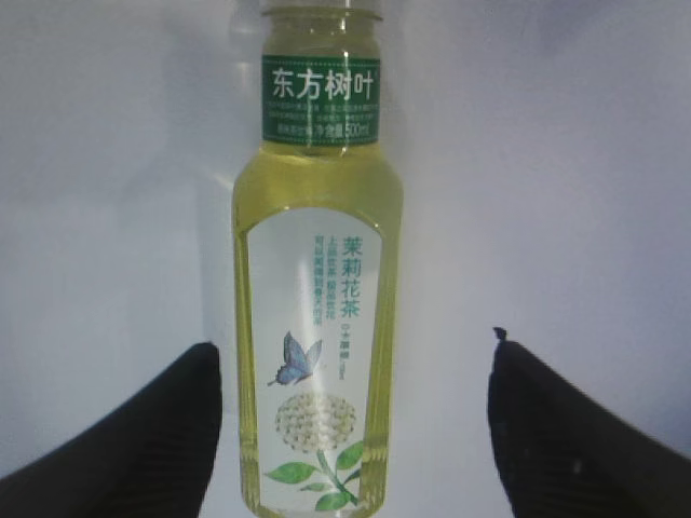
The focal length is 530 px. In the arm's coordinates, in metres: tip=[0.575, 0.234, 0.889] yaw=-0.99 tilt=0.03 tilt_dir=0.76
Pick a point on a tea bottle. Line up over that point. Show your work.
Tea bottle: at (315, 269)
Where the gripper would land: (355, 284)
Offset right in the image ≈ -0.013 m
Offset up in the image ≈ 0.006 m
Image right, in the arm's axes = (cos(yaw), sin(yaw)) = (cos(-0.99), sin(-0.99)) = (0.549, -0.836)
Image up, in the arm's axes = (-sin(yaw), cos(yaw)) = (0.836, 0.549)
Move = offset right × image right + offset up × image up = -0.013 × (0.549, -0.836) + 0.006 × (0.836, 0.549) = (-0.002, 0.014) m
New position = tip + move = (0.575, 0.234) + (-0.002, 0.014) = (0.573, 0.248) m
Length of the move = √((-0.002)² + 0.014²) = 0.014 m
Already lined up (within 0.02 m)? 0.014 < 0.02, so yes
